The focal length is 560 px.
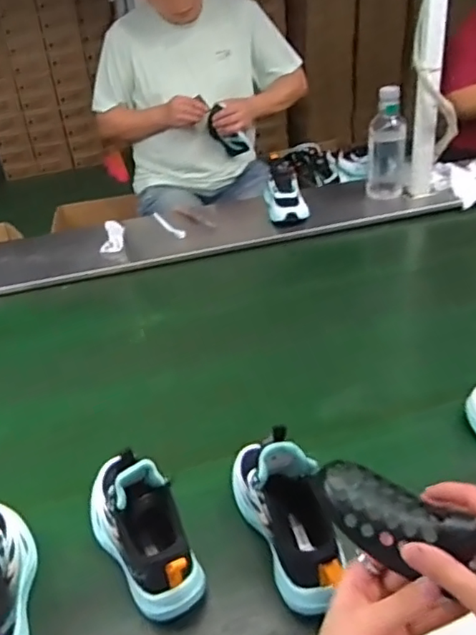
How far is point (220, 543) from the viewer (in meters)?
0.725

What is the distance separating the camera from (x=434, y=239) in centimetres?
144.4

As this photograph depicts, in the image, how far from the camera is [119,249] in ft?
3.937

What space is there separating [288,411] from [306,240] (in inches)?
20.74

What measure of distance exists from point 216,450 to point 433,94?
0.933 m

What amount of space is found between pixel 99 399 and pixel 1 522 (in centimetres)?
33.8

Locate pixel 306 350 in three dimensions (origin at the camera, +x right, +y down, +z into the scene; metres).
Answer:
(0.108, 0.051, 0.923)

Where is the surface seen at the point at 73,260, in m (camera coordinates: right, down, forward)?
(-0.370, -0.129, 1.218)

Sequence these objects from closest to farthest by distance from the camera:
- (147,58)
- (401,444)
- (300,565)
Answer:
1. (300,565)
2. (401,444)
3. (147,58)

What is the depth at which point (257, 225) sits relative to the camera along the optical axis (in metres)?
1.797

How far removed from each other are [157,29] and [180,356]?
1.148 metres

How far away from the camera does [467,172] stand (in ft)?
4.895

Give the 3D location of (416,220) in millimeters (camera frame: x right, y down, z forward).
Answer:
(447, -247, 1437)

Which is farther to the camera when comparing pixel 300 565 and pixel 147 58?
pixel 147 58

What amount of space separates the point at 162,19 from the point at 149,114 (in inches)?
11.04

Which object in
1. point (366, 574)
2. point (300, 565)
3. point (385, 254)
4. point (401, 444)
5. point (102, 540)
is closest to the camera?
point (366, 574)

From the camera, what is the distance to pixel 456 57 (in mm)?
2189

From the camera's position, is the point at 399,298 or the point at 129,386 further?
the point at 399,298

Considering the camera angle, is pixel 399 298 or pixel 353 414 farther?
pixel 399 298

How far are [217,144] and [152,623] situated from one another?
1.449 metres

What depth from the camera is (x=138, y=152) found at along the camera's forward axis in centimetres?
182.7

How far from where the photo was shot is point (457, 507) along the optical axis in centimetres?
45.2

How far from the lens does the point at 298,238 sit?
1273 millimetres
